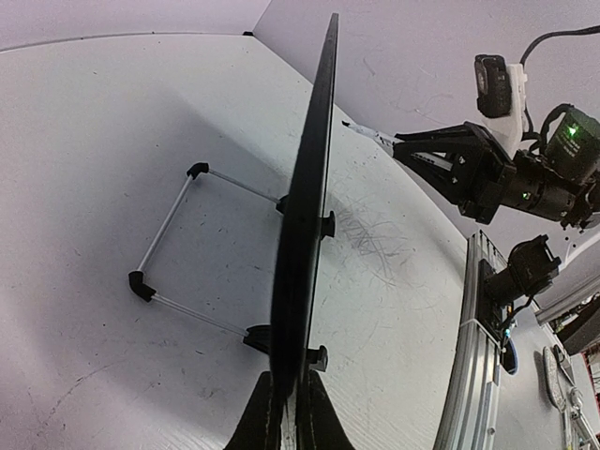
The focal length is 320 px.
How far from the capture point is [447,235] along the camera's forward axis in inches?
23.02

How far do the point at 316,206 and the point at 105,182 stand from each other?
260 millimetres

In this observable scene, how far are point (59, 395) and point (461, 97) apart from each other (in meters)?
0.745

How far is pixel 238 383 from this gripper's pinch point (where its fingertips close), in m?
0.149

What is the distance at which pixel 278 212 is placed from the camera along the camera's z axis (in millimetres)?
357

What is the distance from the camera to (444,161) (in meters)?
0.267

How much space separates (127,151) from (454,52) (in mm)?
617

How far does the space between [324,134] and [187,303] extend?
0.672 feet

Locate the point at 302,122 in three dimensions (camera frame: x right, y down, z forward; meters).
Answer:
(0.017, -0.163, 0.522)

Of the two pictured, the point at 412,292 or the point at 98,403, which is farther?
the point at 412,292

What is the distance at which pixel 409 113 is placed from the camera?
633mm

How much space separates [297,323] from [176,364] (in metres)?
0.181

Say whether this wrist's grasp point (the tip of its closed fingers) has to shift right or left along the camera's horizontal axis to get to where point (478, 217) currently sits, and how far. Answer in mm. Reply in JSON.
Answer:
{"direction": "right", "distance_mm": 165}

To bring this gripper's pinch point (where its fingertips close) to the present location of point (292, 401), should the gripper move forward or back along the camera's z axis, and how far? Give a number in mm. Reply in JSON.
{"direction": "back", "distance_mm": 24}

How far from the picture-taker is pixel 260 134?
430 mm

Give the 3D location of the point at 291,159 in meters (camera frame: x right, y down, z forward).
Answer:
(-0.001, -0.081, 0.433)

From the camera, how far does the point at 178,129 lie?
348 millimetres

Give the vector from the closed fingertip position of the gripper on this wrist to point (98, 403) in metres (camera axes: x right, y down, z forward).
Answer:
(-0.124, 0.066, 0.061)

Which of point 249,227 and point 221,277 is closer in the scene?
point 221,277

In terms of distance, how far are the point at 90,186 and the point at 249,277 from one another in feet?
0.549

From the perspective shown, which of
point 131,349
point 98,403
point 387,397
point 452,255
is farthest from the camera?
point 452,255

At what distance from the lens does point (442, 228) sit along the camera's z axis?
1.935 ft

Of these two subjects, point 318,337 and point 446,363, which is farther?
point 446,363

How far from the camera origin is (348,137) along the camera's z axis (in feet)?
1.936

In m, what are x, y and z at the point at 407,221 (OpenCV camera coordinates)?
(0.194, 0.005, 0.515)

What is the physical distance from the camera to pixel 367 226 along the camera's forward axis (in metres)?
0.439

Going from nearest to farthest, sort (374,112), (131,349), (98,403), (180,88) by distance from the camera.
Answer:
(98,403) → (131,349) → (180,88) → (374,112)
